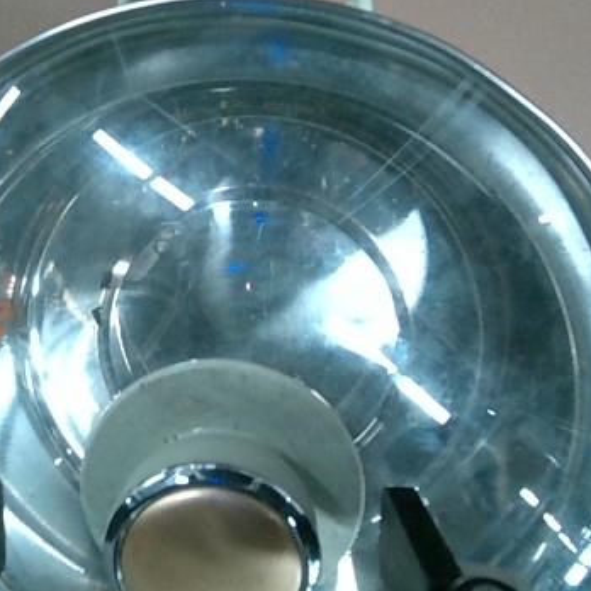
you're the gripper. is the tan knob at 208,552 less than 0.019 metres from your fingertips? no
